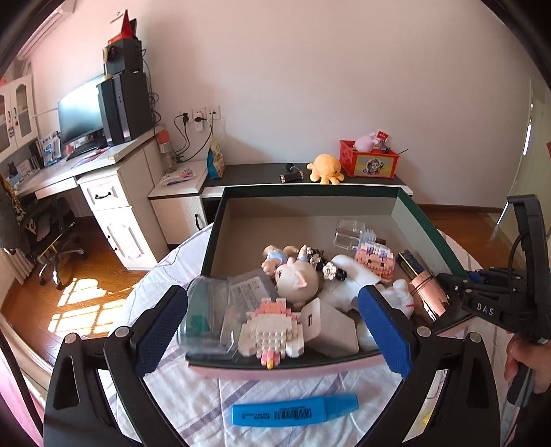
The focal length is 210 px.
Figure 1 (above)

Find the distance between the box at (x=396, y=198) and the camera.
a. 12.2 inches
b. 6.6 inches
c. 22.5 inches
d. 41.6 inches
a.
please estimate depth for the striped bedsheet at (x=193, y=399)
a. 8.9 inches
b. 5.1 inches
b.
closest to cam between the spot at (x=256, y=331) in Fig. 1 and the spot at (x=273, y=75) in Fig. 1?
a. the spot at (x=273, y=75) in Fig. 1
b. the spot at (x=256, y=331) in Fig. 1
b.
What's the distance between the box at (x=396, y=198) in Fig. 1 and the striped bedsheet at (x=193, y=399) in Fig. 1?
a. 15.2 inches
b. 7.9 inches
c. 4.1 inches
a.
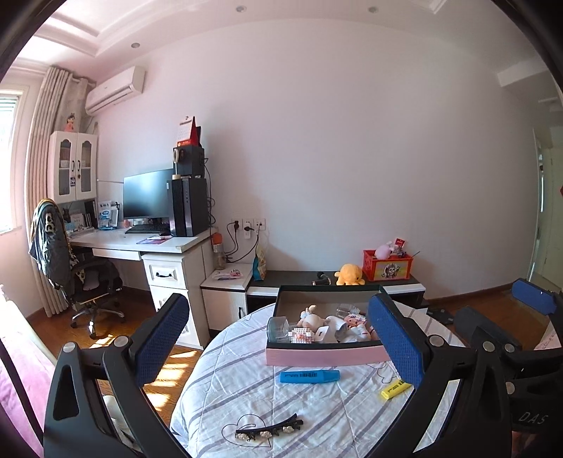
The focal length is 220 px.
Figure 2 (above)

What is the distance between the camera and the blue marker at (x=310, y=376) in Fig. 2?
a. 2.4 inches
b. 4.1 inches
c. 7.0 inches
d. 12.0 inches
d.
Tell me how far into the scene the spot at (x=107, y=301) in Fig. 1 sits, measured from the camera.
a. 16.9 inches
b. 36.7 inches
b.
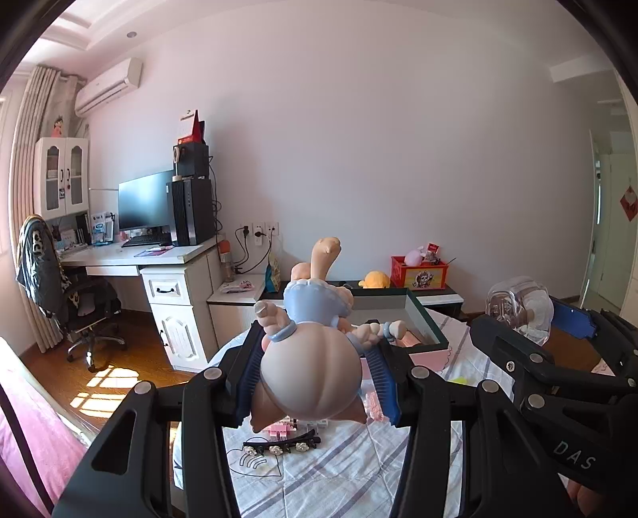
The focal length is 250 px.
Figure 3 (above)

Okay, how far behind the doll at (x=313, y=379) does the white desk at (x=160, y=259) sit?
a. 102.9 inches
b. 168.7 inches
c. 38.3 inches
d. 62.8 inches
c.
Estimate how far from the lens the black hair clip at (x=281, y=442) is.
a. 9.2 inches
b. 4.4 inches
a.
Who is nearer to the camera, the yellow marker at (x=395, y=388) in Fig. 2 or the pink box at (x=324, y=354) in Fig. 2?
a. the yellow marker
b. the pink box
a.
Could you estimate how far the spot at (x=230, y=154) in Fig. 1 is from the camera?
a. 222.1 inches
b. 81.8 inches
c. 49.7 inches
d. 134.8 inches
c.
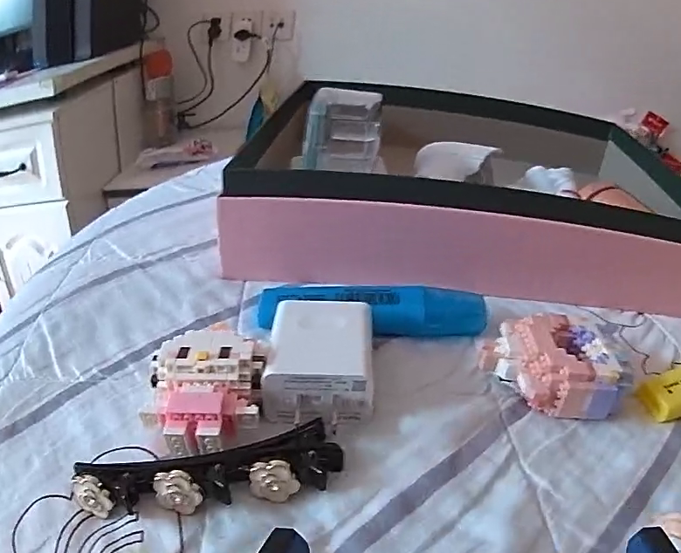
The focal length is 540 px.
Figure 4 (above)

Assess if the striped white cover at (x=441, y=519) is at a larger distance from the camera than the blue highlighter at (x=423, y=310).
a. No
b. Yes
a.
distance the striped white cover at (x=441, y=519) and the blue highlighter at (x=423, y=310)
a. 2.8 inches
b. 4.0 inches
b.
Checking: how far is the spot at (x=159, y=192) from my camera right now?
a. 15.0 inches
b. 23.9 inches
a.
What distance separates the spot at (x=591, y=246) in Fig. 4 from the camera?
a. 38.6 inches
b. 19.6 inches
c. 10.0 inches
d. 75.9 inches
c.
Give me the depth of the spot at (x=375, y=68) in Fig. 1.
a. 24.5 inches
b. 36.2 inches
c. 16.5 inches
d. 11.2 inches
b.
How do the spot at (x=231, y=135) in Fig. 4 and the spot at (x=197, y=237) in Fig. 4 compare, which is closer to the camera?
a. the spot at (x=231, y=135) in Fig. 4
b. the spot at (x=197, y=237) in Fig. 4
b.
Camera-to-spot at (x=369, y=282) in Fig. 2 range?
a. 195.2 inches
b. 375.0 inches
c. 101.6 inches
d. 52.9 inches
d.
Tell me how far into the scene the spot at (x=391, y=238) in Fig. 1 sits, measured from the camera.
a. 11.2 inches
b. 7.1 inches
a.
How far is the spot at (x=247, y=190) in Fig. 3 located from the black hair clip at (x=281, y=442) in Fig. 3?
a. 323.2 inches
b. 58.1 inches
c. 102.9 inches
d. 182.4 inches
b.
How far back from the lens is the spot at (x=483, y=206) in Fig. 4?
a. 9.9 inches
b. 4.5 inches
a.
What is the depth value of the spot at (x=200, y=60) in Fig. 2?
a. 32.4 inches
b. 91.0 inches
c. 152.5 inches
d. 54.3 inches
d.
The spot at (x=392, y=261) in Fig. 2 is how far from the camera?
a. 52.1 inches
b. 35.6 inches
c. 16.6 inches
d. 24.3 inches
a.
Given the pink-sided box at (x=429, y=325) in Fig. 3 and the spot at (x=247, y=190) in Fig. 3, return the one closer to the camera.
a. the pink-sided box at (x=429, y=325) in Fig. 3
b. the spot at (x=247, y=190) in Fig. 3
a.
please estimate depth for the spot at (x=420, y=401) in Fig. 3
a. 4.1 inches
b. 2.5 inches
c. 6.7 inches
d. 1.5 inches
b.
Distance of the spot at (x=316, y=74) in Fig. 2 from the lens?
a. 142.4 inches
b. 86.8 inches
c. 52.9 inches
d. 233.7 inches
c.
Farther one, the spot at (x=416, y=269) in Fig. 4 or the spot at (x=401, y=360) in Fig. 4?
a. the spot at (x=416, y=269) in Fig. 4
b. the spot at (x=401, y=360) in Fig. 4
a.
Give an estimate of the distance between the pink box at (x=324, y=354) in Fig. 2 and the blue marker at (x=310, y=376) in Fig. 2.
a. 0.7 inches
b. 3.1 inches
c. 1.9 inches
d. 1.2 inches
c.
